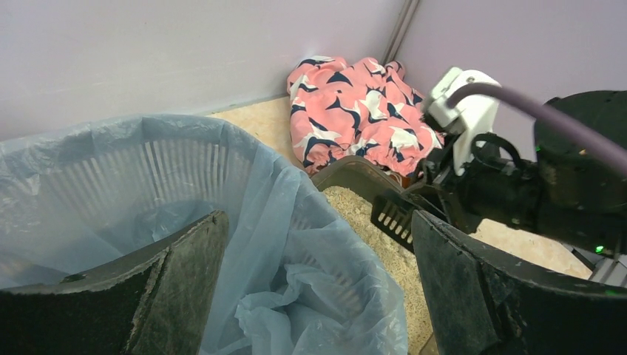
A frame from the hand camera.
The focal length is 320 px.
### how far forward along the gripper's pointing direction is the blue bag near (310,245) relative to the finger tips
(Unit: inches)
Approximately 1.2 in.

